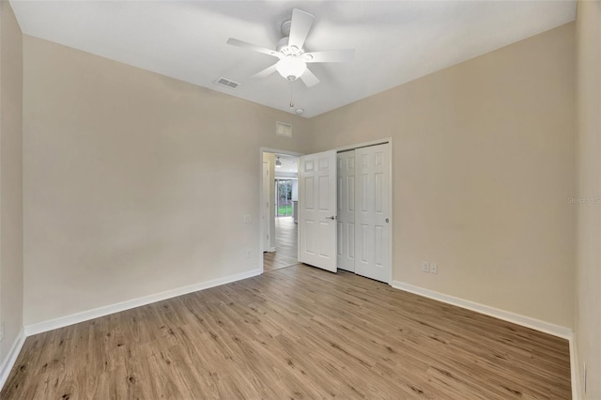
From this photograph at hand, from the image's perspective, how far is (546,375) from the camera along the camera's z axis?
5.82 feet

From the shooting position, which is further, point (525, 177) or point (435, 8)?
point (525, 177)

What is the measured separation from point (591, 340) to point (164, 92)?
432 centimetres

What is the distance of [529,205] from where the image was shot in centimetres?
241

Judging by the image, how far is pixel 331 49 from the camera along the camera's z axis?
8.43ft

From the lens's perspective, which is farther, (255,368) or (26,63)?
(26,63)

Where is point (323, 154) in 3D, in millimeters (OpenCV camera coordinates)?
(413, -817, 4297)

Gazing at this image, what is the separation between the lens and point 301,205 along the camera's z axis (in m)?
4.77

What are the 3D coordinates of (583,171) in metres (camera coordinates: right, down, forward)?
(1.92, -0.19, 1.63)

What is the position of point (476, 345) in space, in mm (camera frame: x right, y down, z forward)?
(1573, 1296, 2139)

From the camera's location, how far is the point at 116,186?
2787 mm

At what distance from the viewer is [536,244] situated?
2.38 meters

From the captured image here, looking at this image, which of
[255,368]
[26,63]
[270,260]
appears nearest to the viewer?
[255,368]

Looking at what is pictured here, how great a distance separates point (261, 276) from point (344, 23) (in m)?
3.56

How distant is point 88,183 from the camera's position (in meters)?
2.62

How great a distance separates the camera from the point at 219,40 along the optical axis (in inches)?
96.3

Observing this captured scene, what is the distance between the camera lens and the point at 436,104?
3070 millimetres

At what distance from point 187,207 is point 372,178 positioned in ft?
9.19

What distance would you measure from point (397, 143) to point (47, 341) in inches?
177

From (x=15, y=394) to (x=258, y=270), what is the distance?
274 cm

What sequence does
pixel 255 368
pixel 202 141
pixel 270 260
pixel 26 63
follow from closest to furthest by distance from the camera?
pixel 255 368, pixel 26 63, pixel 202 141, pixel 270 260

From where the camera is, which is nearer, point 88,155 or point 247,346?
point 247,346

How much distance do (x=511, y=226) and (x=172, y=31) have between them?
3.95m
